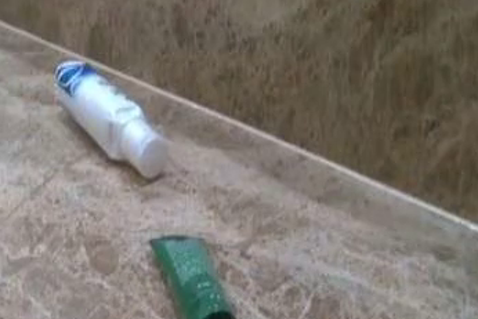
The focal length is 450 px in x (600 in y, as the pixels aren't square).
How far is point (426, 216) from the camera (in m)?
0.33
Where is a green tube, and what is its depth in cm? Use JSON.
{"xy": [198, 310], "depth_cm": 22.1}
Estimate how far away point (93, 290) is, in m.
0.27
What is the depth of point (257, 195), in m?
0.34
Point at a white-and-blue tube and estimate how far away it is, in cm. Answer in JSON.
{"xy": [109, 118], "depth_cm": 35.6}
